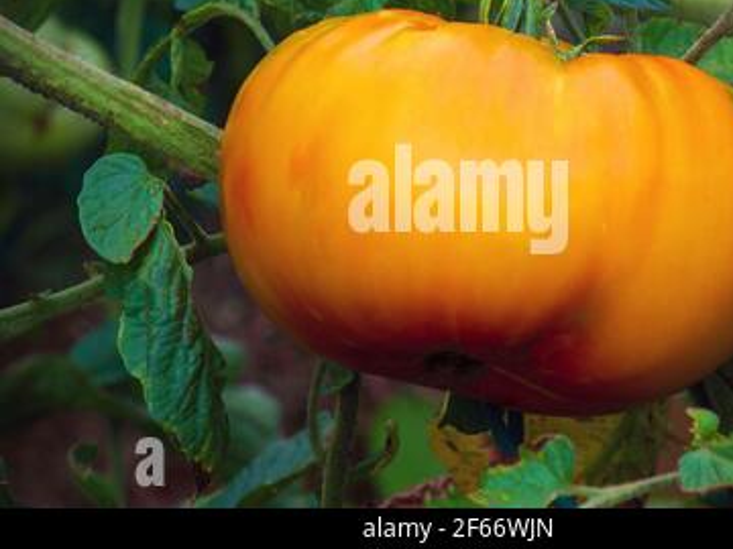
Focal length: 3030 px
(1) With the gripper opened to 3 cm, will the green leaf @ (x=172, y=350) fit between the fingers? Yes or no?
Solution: Yes
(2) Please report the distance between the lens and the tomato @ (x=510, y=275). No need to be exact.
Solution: The tomato @ (x=510, y=275) sits about 57 cm away.
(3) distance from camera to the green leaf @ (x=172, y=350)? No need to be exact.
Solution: 64 cm from the camera.
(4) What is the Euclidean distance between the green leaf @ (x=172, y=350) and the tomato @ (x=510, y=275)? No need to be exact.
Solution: roughly 10 cm
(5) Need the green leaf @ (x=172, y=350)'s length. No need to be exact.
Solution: 5 cm or so.
